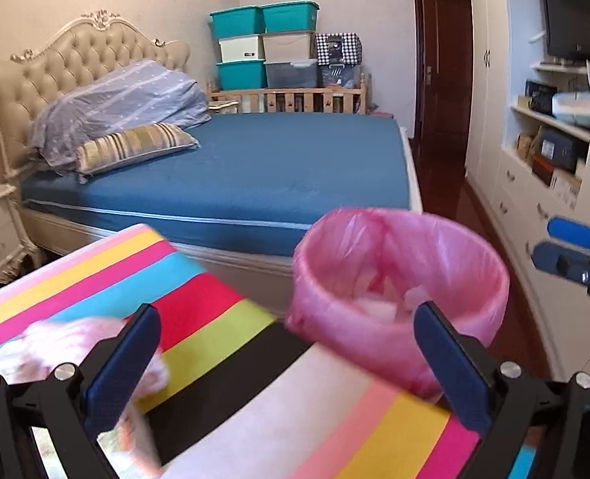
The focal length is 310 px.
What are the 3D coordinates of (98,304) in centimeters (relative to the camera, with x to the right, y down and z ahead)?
(-21.7, 7.6, 28.8)

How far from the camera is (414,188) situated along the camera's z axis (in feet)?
3.661

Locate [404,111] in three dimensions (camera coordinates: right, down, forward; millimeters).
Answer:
(1410, -1621, 3520)

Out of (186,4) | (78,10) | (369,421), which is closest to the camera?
(369,421)

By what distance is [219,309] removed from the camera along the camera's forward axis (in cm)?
29.4

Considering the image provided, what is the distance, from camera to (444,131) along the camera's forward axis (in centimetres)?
328.7

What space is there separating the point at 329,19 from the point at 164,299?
408.1cm

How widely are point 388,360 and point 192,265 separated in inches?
9.64

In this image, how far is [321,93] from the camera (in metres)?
2.960

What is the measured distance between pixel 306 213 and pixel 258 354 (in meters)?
0.575

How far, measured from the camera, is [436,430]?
175 millimetres

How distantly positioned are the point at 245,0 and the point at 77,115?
342.0cm

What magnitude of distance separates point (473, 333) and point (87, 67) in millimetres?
2412

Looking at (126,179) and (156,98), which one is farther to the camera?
(156,98)

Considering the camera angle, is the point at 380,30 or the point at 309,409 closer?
the point at 309,409

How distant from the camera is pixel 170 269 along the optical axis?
1.140 ft

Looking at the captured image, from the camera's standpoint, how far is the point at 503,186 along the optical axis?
1.596 metres

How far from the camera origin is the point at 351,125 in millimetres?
1745

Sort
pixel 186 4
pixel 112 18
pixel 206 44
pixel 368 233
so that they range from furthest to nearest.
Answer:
pixel 206 44 → pixel 186 4 → pixel 112 18 → pixel 368 233

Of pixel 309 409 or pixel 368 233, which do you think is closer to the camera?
pixel 309 409

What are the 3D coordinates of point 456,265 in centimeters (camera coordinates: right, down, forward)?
(21.8, 3.7, 37.5)

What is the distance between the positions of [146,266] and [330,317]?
0.775 ft

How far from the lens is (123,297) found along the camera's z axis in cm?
30.2
